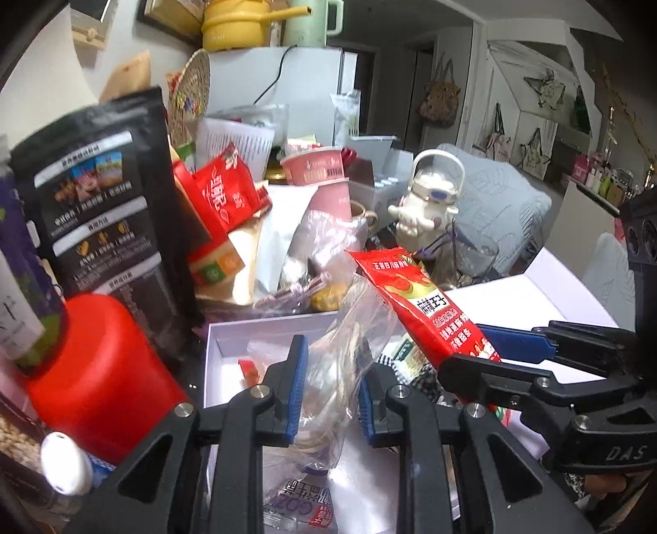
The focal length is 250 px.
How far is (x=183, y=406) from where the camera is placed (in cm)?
6.6

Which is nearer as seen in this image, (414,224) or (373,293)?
(373,293)

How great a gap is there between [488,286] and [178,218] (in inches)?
14.41

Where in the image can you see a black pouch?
(107,214)

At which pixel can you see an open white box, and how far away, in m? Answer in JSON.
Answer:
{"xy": [230, 333], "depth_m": 0.234}

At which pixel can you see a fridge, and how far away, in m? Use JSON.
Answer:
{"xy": [296, 86], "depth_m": 0.640}

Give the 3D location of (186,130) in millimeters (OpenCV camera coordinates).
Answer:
(-260, -273, 355)

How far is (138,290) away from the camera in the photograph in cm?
16.6

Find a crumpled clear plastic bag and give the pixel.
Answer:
[345,353]

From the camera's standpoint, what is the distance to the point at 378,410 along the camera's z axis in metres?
0.074

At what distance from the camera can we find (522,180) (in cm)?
46.1

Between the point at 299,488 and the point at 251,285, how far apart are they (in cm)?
20.1

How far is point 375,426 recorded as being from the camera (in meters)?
0.068

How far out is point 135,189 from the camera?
13.9 centimetres

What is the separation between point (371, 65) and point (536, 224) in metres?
3.669

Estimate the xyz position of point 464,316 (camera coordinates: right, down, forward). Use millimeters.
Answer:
(81, 23, 132)

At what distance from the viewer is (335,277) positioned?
10.51 inches

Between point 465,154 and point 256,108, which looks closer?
point 256,108

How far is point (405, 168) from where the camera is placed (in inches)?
21.71

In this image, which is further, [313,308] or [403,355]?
[313,308]

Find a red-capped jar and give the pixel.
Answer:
[99,382]

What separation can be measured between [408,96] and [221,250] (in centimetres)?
320.8
